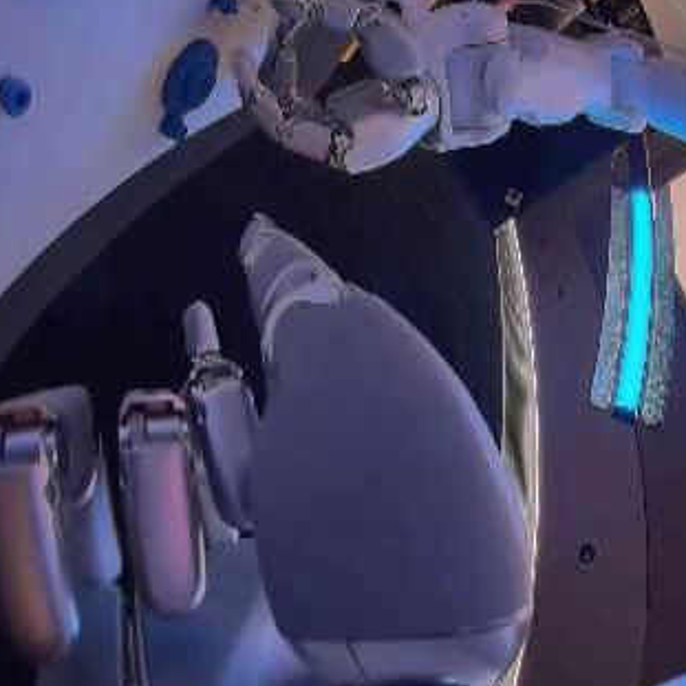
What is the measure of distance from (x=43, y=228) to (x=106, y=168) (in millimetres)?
68

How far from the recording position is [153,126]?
20.6 cm

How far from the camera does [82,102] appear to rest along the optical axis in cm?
11.3

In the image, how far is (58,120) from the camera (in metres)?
0.102

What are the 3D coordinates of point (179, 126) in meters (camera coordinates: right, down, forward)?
(-0.143, -0.164, 0.220)

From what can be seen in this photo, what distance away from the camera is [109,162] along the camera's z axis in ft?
0.578

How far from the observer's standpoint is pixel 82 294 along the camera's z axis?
0.238 m

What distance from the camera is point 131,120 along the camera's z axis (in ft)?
0.560

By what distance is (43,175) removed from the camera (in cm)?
11.3

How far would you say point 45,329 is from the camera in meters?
0.203

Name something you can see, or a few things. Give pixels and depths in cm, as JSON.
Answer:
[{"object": "gear", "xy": [188, 78], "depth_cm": 18.8}]

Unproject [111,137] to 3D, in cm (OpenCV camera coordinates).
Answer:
(-16.9, -13.1, 16.1)
